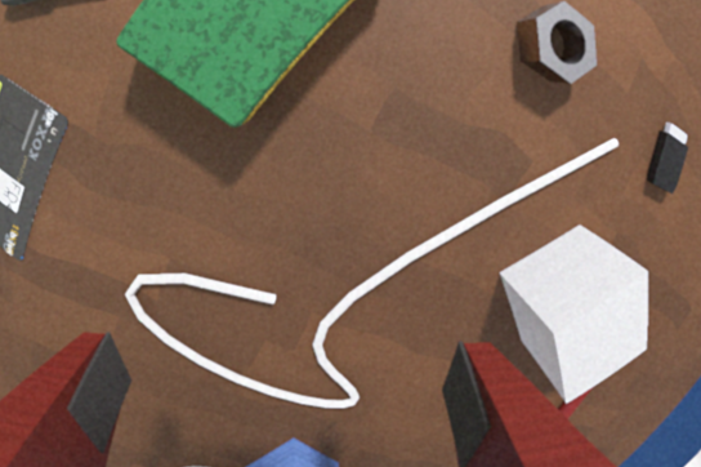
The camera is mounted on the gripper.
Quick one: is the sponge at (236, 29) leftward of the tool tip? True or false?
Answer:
true
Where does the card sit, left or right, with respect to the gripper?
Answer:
left
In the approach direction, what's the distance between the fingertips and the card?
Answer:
approximately 3.4 inches
